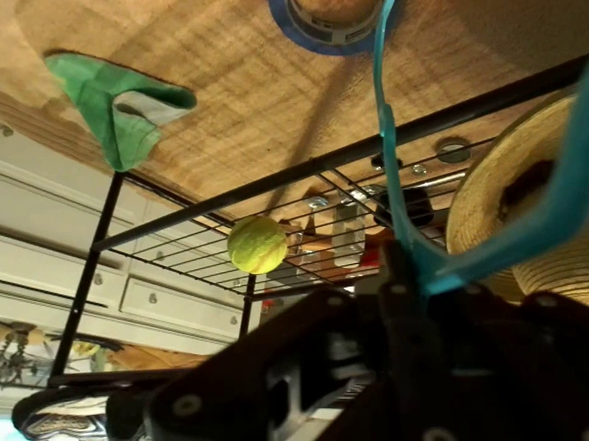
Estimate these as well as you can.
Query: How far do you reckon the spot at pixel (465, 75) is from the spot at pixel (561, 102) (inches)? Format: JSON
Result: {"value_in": 8.0}
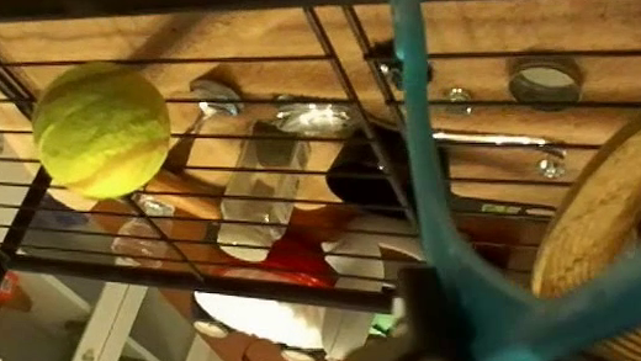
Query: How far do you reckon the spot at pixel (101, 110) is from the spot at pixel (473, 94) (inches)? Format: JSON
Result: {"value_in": 11.1}
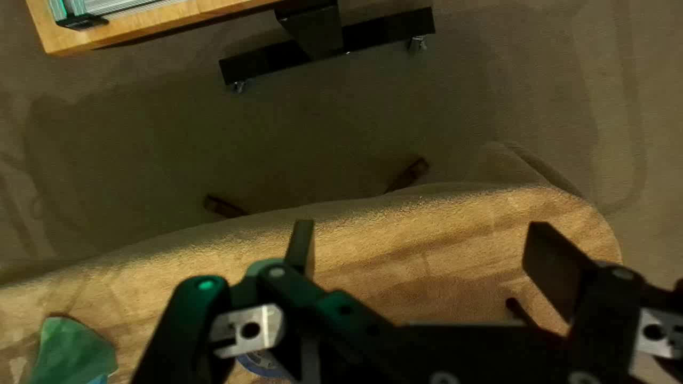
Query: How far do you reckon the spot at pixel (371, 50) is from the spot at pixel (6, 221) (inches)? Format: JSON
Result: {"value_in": 53.5}
